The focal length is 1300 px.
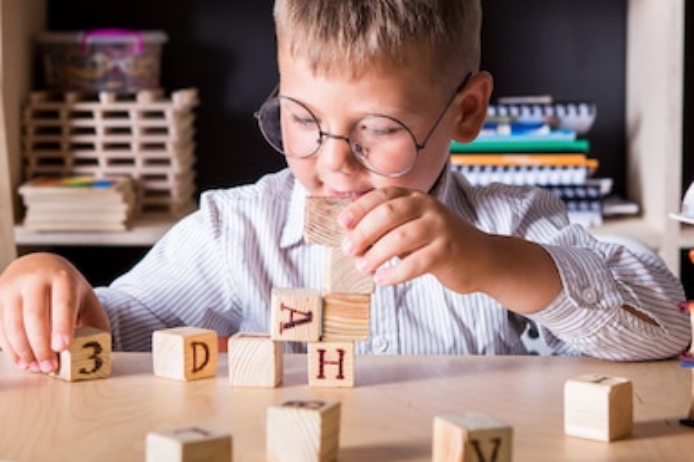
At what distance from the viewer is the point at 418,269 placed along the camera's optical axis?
1092 millimetres

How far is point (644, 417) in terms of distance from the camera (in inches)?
38.9

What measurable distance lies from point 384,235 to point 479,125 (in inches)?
21.1

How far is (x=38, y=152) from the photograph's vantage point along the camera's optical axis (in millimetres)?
2481

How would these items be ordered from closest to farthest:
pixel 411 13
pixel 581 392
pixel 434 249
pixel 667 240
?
pixel 581 392 → pixel 434 249 → pixel 411 13 → pixel 667 240

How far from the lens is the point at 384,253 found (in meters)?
1.06

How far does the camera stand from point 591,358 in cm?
124

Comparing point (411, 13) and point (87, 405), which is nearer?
point (87, 405)

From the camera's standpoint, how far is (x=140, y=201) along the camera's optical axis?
2.50 meters

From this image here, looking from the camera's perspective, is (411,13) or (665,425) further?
(411,13)

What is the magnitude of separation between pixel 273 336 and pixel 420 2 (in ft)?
1.74

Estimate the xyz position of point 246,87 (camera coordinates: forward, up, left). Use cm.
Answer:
(275, 31, 21)

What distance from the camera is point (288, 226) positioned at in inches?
63.8

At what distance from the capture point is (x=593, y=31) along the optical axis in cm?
272

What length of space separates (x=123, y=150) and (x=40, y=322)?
137cm

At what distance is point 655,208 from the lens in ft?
8.05

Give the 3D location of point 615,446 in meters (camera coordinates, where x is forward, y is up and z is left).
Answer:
(0.90, -0.15, -0.19)

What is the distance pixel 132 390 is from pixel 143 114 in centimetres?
149

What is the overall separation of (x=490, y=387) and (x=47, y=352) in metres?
0.38

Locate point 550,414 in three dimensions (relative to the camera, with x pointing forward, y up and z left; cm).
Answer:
(98, -14, -15)

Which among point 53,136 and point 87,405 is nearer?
point 87,405

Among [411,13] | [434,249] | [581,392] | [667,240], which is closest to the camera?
[581,392]

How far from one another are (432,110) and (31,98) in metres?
1.27
